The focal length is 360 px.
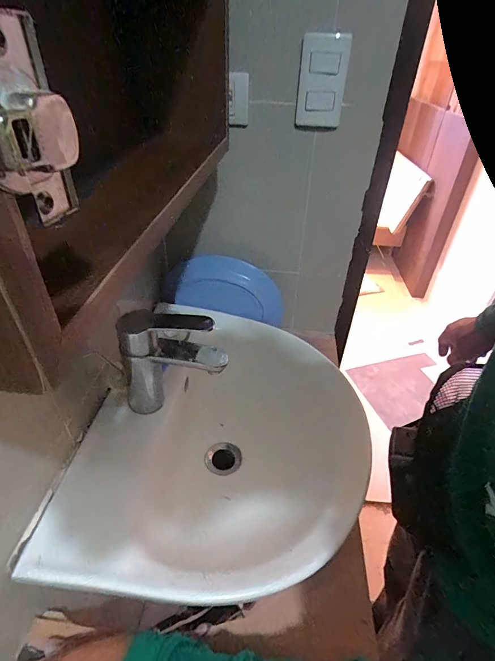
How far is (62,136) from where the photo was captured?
0.120 metres

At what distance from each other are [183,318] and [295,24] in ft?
1.389

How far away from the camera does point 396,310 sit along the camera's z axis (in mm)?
2257

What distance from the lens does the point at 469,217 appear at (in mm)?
1914

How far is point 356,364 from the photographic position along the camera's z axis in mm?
2224

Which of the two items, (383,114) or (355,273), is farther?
(355,273)

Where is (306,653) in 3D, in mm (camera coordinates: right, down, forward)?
(64, 354, 391)

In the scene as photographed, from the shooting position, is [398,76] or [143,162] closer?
[143,162]

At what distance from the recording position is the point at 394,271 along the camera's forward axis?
7.448ft

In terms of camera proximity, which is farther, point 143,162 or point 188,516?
point 188,516

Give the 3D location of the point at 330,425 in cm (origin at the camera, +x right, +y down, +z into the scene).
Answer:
(13.9, 15.8, 59.7)

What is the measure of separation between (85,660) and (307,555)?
0.757 ft

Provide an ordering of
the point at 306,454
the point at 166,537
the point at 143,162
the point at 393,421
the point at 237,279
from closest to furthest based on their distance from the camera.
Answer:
1. the point at 143,162
2. the point at 166,537
3. the point at 306,454
4. the point at 237,279
5. the point at 393,421

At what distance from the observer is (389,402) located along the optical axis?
164.4 cm

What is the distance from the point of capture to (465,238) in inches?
78.27

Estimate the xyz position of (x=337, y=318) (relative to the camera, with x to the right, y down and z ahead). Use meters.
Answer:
(0.200, -0.026, 0.789)

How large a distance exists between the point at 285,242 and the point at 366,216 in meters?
0.159

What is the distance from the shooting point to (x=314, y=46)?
50.7 centimetres

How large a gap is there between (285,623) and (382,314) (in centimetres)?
207.7

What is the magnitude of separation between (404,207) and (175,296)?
190.9 cm

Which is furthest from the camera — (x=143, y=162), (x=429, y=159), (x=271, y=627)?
(x=429, y=159)

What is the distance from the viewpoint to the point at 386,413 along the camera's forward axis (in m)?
1.610

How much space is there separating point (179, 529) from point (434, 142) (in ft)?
7.856
